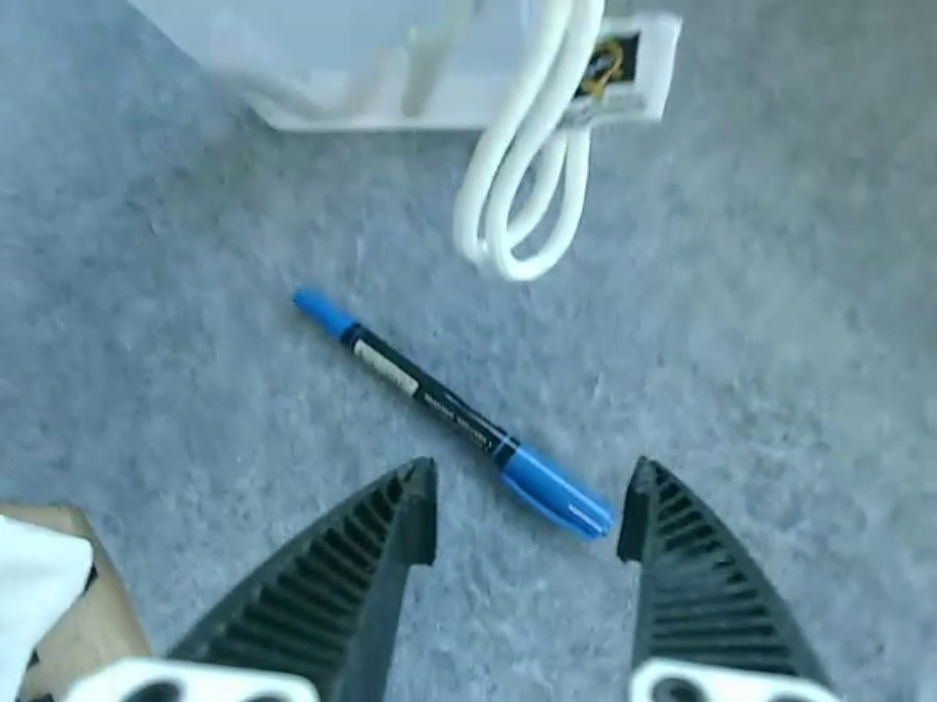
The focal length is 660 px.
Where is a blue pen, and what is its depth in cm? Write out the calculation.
Pixel: (447, 408)
Edges: (293, 297), (607, 535)
Size in the image = sqrt((607 - 293)^2 + (535 - 297)^2) = 394 px
True size ≈ 13.7 cm
Depth = focal length * true size / size in the image = 660 * 13.7 / 394 = 22.9 cm
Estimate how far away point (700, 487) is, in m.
0.23
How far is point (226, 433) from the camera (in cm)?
22.8
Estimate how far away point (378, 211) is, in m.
0.26
